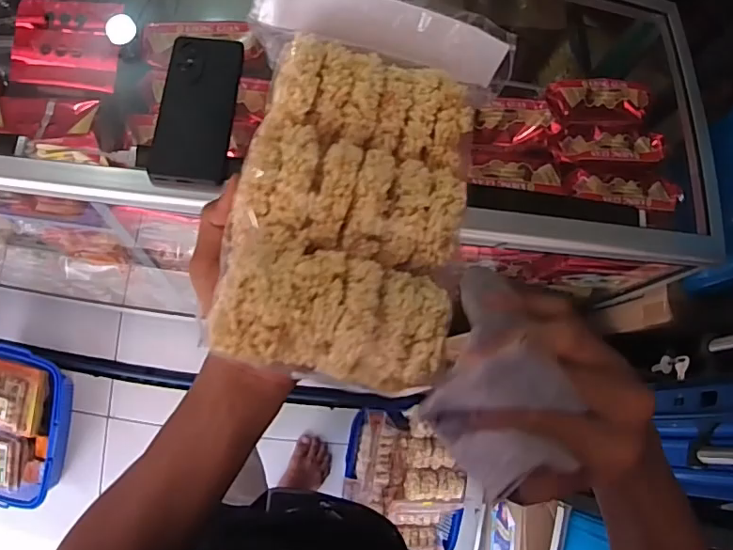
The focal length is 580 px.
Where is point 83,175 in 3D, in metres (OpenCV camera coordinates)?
(-0.284, -0.097, 0.527)

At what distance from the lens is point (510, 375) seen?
27.2cm

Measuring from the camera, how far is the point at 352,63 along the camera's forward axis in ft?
1.159

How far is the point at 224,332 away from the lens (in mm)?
304

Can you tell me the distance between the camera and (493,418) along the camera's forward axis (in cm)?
28.1

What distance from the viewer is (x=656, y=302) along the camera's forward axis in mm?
807

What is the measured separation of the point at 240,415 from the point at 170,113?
318 millimetres

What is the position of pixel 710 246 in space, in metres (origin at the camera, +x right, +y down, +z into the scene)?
(0.428, -0.019, 0.622)

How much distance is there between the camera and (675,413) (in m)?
0.686

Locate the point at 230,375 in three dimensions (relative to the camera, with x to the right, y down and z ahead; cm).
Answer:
(-8.9, 6.8, 37.6)

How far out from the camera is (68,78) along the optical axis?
1.828 feet

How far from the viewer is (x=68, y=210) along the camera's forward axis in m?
0.715

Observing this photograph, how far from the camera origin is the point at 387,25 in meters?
0.373
